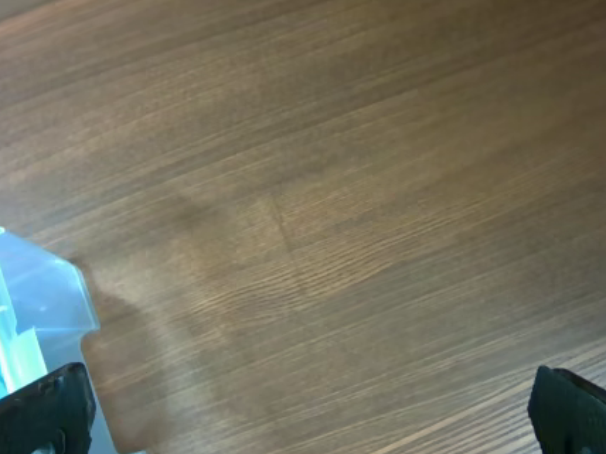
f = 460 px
Query: closer one? the spot at pixel column 159, row 150 / the spot at pixel column 578, row 263
Answer in a sentence.
Result: Comparing the spot at pixel column 159, row 150 with the spot at pixel column 578, row 263, the nearer to the camera is the spot at pixel column 578, row 263.
Query: Report the depth value at the spot at pixel column 104, row 417. Answer in a sentence.
Result: The depth of the spot at pixel column 104, row 417 is 36.6 centimetres.
Query: In terms of distance to the camera, which is greater: the spot at pixel column 121, row 272 or the spot at pixel column 595, row 443? Answer in a sentence.
Result: Between the spot at pixel column 121, row 272 and the spot at pixel column 595, row 443, the object deeper in the scene is the spot at pixel column 121, row 272.
Query: Judging from the image, how far is the spot at pixel column 322, row 386 from the spot at pixel column 271, row 270? Answer in a sentence.
Result: As the crow flies, the spot at pixel column 322, row 386 to the spot at pixel column 271, row 270 is 10.0 centimetres.
Query: Along the viewing direction, how far away is the spot at pixel column 322, row 386? Answer in a sentence.
Result: The spot at pixel column 322, row 386 appears at a camera distance of 35.5 centimetres.
